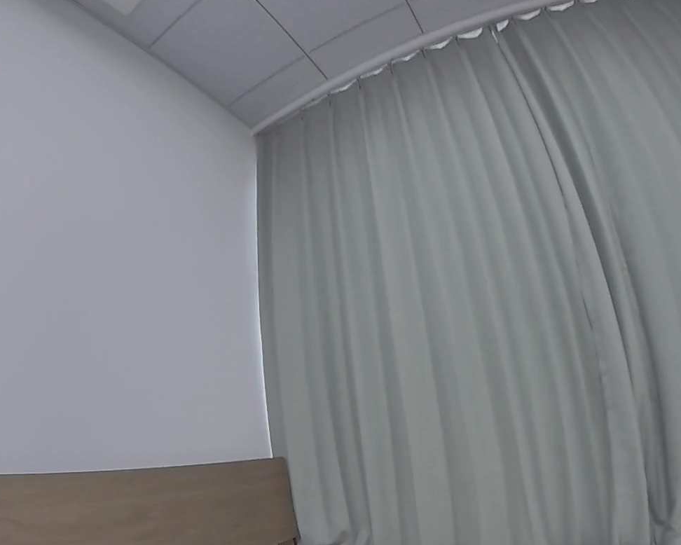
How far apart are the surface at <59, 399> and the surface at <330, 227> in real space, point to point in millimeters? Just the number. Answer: 1376
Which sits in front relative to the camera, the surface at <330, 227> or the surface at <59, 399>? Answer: surface at <59, 399>
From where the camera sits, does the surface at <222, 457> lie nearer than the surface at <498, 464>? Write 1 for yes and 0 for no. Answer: 0
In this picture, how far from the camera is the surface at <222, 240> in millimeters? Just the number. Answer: 1884
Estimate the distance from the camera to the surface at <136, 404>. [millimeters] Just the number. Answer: 1184
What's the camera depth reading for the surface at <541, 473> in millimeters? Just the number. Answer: 1016
